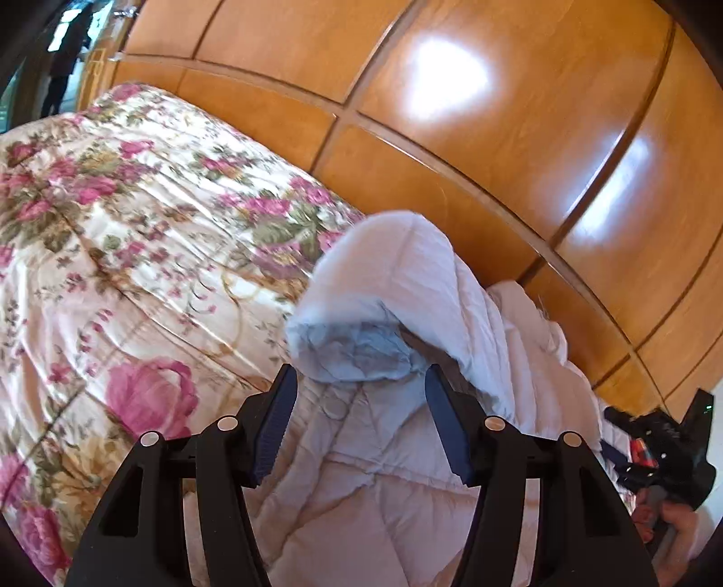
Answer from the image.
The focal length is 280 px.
**Would you say point 462,123 or point 420,532 is farther from the camera?**
point 462,123

**What distance is point 180,344 from the camera at?**
14.4 cm

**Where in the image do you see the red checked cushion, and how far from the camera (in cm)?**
not in the image

**Point to the floral bedspread, then give the depth in cm.**
136,235, 17.6 cm

